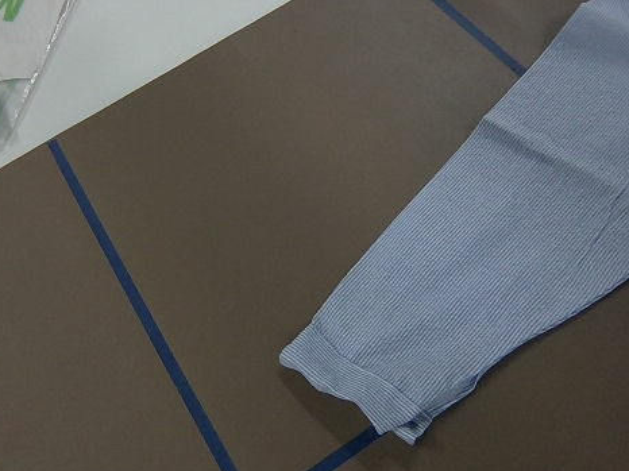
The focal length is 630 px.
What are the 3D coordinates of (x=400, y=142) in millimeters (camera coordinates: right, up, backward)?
(77, 84, -566)

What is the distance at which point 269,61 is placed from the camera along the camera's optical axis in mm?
624

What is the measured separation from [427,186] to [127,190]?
0.272 metres

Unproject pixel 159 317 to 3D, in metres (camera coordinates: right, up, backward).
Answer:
(-0.128, -0.068, -0.516)

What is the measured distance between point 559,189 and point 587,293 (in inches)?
3.62

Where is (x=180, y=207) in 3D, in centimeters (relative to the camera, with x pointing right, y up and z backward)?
(-12.1, 2.6, -56.1)

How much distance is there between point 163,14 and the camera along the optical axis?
2.668ft

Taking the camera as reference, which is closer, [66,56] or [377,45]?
[377,45]

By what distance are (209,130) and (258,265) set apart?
5.96 inches

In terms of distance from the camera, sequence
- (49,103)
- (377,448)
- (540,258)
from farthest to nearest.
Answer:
1. (49,103)
2. (540,258)
3. (377,448)

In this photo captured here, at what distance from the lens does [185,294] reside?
0.523 metres

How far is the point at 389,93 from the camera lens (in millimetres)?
591

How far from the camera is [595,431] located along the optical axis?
44.8 centimetres

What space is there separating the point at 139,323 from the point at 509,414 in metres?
0.295

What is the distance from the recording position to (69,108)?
0.759m

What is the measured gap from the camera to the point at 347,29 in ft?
2.072

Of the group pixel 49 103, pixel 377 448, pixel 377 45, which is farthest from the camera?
pixel 49 103

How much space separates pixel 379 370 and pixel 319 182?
17.5 centimetres

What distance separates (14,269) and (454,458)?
1.310ft

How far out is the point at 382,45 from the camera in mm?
617

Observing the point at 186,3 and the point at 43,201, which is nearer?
the point at 43,201

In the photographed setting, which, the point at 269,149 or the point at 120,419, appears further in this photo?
the point at 269,149

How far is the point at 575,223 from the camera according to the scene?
1.690 feet
